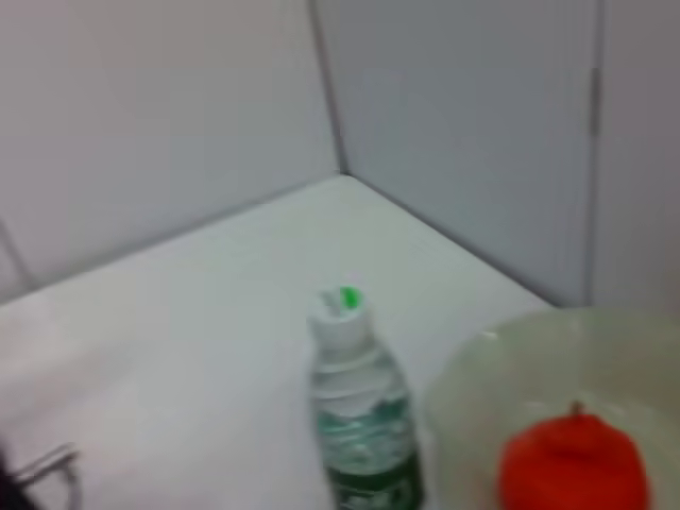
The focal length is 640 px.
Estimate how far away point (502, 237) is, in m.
0.601
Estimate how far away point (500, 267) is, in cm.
62.3
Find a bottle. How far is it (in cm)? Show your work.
Position in the image: (359, 392)
Endpoints: (312, 409), (408, 393)
Size in the image = √((408 - 312)² + (409 - 393)²) = 97 px
Physical size ≈ 5.4 cm
Distance = focal length × physical size / size in the image = 640 × 5.4 / 97 = 35.6 cm
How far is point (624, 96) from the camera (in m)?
0.416
